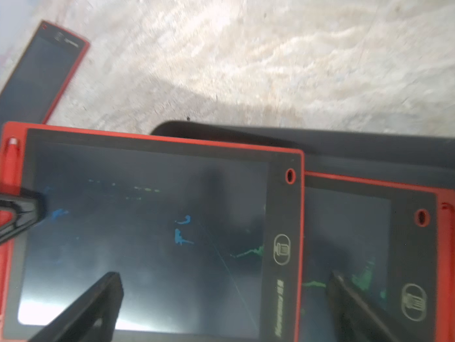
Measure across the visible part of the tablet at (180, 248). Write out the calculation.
Physical size ≈ 19.9 cm
Opposite edges: (24, 233), (300, 260)
Size in the image = sqrt((300 - 24)^2 + (260 - 233)^2) = 277 px
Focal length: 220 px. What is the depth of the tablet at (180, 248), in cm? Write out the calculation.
Depth = focal length * physical size / size in the image = 220 * 19.9 / 277 = 15.8 cm
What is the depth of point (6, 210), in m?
0.148
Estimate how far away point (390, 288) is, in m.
0.158
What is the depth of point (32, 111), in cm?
35.3
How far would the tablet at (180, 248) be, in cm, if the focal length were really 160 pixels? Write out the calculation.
Depth = focal length * physical size / size in the image = 160 * 19.9 / 277 = 11.5 cm
